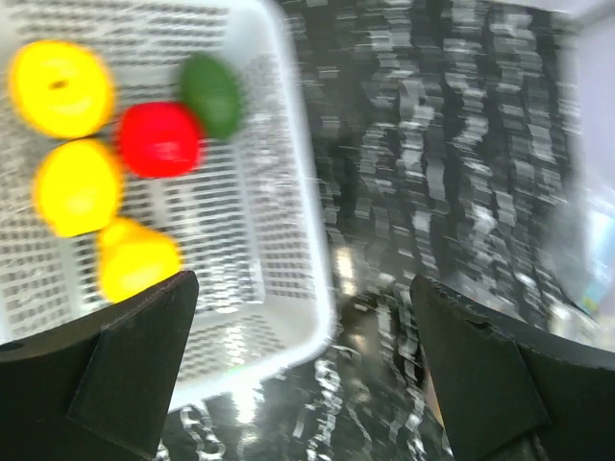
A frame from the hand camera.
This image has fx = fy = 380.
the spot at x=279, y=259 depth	40.4 cm
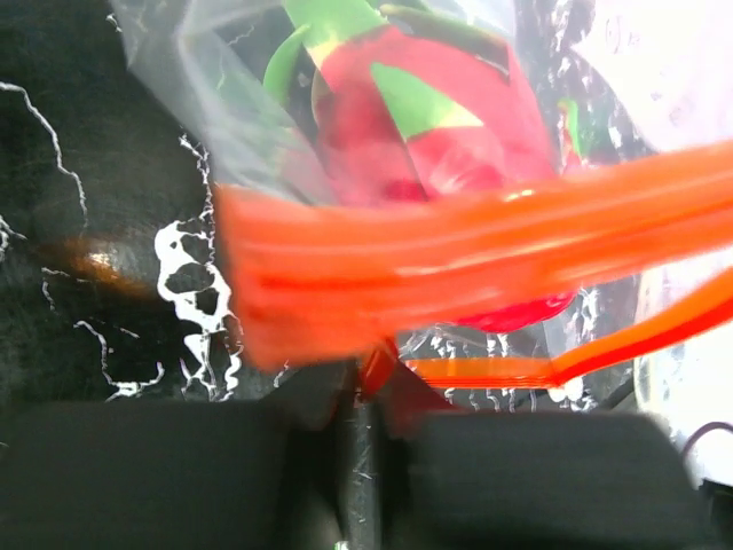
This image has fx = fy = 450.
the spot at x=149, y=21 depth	15.3 cm
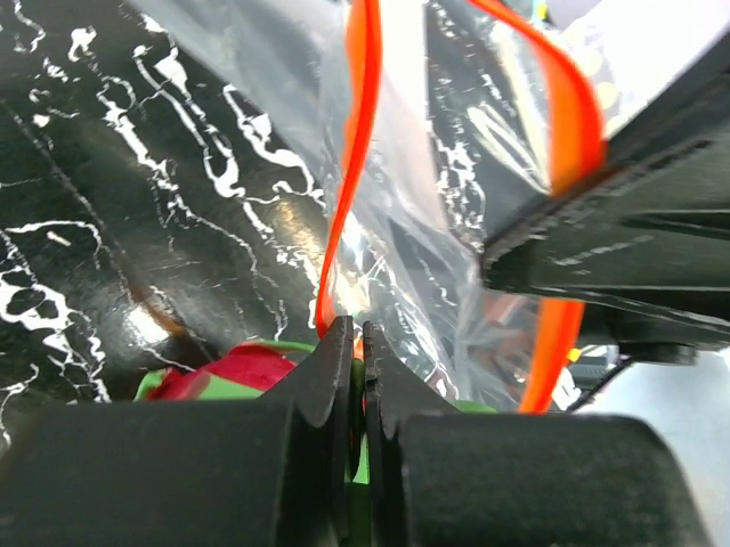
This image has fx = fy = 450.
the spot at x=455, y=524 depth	3.4 cm
